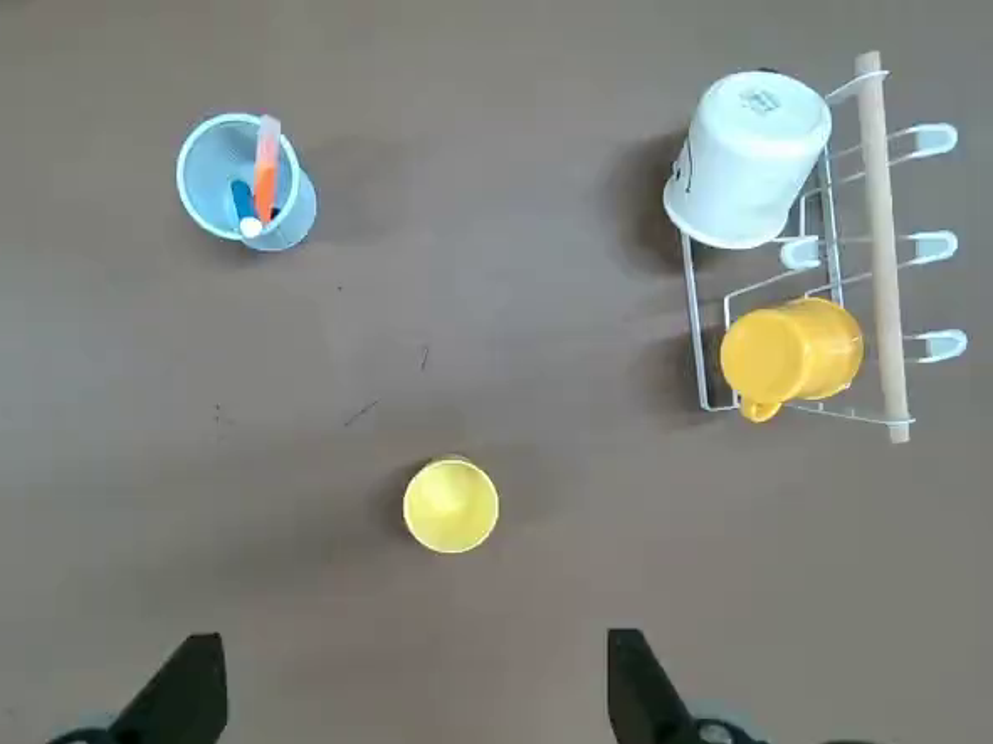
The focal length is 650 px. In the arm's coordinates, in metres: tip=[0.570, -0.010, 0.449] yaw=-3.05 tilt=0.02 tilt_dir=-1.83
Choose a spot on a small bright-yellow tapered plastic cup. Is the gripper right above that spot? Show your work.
Small bright-yellow tapered plastic cup: at (449, 504)
Going straight down, the gripper lands at: (446, 418)
Error right in the image ~ 0.002 m
Error up in the image ~ -0.073 m
Image right, in the arm's axes = (cos(yaw), sin(yaw)) = (cos(-3.05), sin(-3.05)) = (-0.996, -0.091)
Image up, in the arm's axes = (-sin(yaw), cos(yaw)) = (0.091, -0.996)
Move = error right * image right + error up * image up = 0.002 * (-0.996, -0.091) + (-0.073) * (0.091, -0.996) = (-0.009, 0.073) m
Target = tip + move = (0.570, -0.010) + (-0.009, 0.073) = (0.561, 0.063) m
Distance to move = sqrt((-0.009)**2 + 0.073**2) = 0.074 m
Lined up (within 0.02 m)? 0.074 >= 0.02, so no
